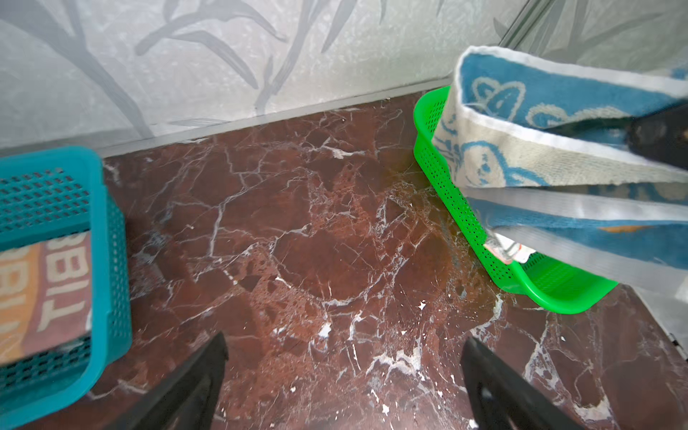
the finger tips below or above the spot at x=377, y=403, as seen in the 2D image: Above
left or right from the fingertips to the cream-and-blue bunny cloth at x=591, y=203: Right
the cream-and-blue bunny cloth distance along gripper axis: 2.7 inches
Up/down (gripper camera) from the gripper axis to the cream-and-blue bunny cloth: Up
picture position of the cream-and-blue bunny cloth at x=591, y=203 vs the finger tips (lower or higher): Higher
